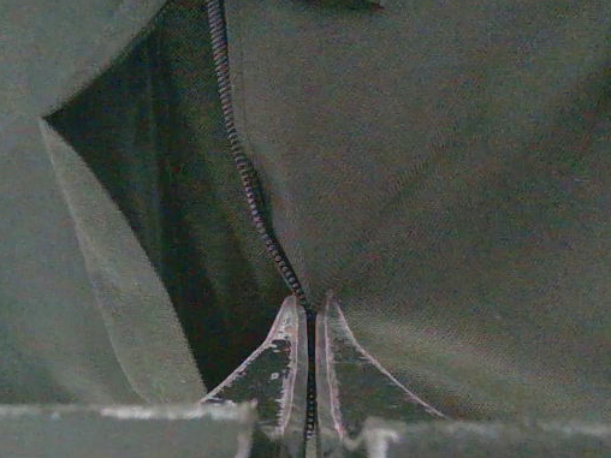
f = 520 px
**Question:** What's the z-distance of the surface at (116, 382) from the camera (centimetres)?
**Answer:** 24.2 cm.

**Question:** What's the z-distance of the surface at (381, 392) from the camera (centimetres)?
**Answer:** 8.2 cm.

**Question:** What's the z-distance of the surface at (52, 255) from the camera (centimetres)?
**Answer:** 24.3 cm.

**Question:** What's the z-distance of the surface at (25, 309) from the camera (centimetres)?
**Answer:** 25.7 cm.

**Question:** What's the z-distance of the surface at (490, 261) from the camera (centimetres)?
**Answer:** 20.0 cm.

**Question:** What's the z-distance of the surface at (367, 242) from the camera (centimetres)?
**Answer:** 19.3 cm.

